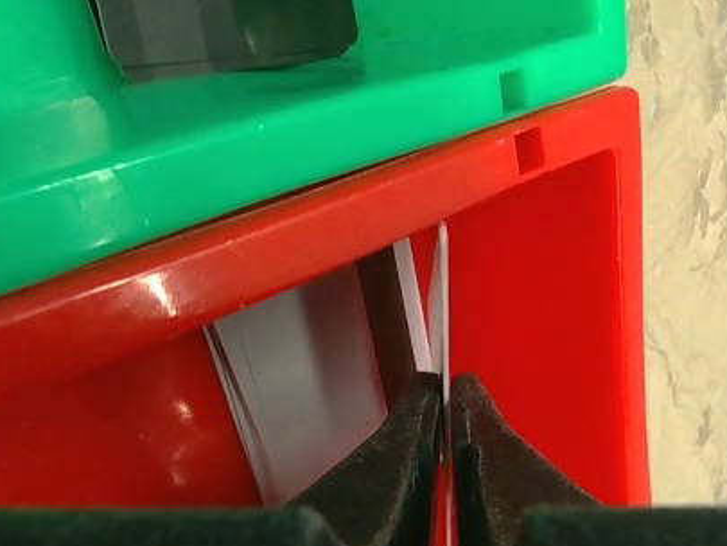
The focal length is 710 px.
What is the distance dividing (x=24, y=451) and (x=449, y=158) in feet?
0.355

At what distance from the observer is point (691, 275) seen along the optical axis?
0.325m

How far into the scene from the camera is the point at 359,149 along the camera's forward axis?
3.87 inches

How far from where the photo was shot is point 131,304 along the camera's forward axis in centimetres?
8.0

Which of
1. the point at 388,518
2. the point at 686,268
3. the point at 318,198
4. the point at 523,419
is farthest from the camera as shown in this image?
the point at 686,268

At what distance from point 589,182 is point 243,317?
0.083 m

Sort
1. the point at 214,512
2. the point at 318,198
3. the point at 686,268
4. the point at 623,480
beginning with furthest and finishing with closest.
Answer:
1. the point at 686,268
2. the point at 623,480
3. the point at 318,198
4. the point at 214,512

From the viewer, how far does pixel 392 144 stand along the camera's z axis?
0.333 feet

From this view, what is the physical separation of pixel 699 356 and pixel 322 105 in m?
0.312

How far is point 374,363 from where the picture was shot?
0.644ft

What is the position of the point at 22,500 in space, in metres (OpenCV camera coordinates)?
(-0.070, 0.047, 0.152)

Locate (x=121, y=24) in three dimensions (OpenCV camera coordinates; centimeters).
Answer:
(-4.6, -4.7, 14.2)

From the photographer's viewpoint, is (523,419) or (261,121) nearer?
(261,121)

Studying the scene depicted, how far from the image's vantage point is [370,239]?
3.89 inches

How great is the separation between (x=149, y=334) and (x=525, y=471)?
0.048 meters

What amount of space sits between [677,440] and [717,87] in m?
0.175

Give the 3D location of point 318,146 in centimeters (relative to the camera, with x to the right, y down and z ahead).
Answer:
(-0.6, -1.6, 9.4)

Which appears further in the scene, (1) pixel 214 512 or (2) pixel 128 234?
(2) pixel 128 234

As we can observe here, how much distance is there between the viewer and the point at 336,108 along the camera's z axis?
0.095 metres

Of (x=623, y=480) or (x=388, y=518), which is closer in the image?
(x=388, y=518)

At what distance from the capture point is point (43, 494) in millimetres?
155

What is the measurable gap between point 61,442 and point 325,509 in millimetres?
99

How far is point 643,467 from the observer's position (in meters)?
0.163
